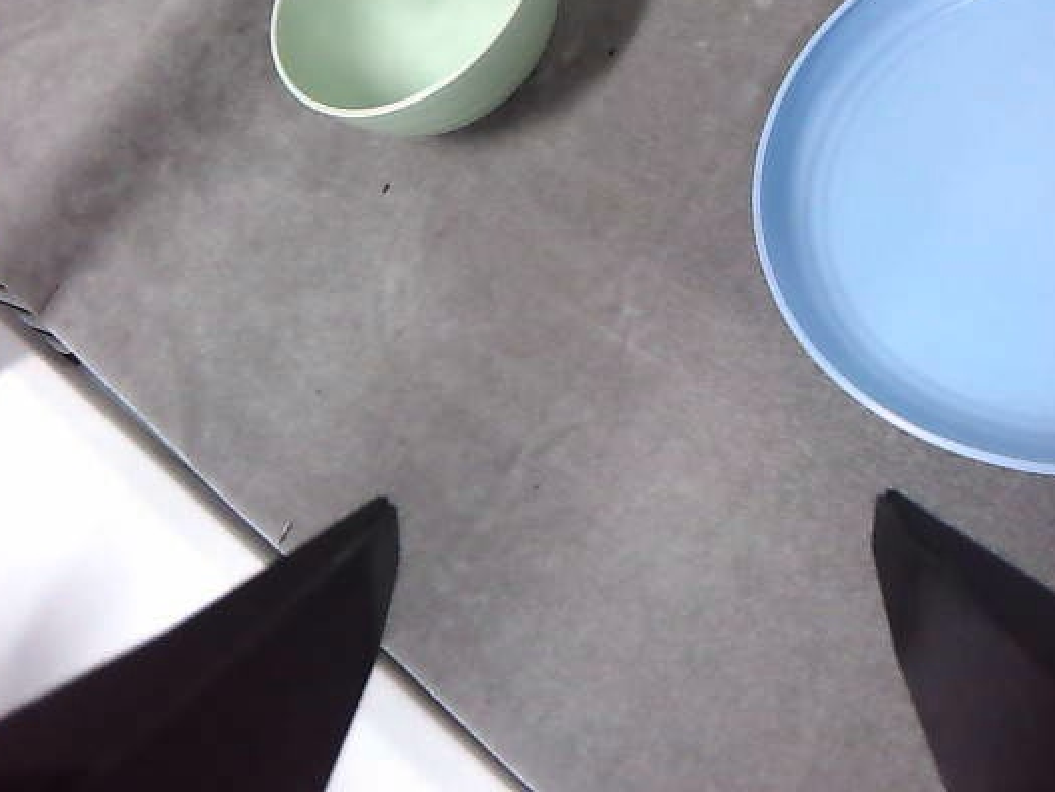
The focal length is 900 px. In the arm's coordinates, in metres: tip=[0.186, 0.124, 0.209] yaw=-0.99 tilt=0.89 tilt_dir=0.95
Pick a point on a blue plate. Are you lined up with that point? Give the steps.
Blue plate: at (1009, 173)
Going straight down, the gripper lands at: (880, 647)
Offset right in the image ≈ 0.061 m
Offset up in the image ≈ 0.151 m
Image right, in the arm's axes = (cos(yaw), sin(yaw)) = (cos(-0.99), sin(-0.99)) = (0.549, -0.836)
Image up, in the arm's axes = (-sin(yaw), cos(yaw)) = (0.836, 0.549)
Move = offset right · image right + offset up · image up = 0.061 · (0.549, -0.836) + 0.151 · (0.836, 0.549) = (0.160, 0.032) m
Goal = tip + move = (0.186, 0.124) + (0.160, 0.032) = (0.346, 0.156) m
Distance to move = √(0.160² + 0.032²) = 0.163 m
Lined up (within 0.02 m)? 0.163 ≥ 0.02, so no
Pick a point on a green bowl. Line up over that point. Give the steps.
Green bowl: at (406, 39)
Going straight down, the gripper lands at: (880, 647)
Offset right in the image ≈ -0.191 m
Offset up in the image ≈ 0.278 m
Image right, in the arm's axes = (cos(yaw), sin(yaw)) = (cos(-0.99), sin(-0.99)) = (0.549, -0.836)
Image up, in the arm's axes = (-sin(yaw), cos(yaw)) = (0.836, 0.549)
Move = offset right · image right + offset up · image up = -0.191 · (0.549, -0.836) + 0.278 · (0.836, 0.549) = (0.128, 0.312) m
Goal = tip + move = (0.186, 0.124) + (0.128, 0.312) = (0.314, 0.436) m
Distance to move = √(0.128² + 0.312²) = 0.337 m
Lined up to begin with (within 0.02 m)? 0.337 ≥ 0.02, so no
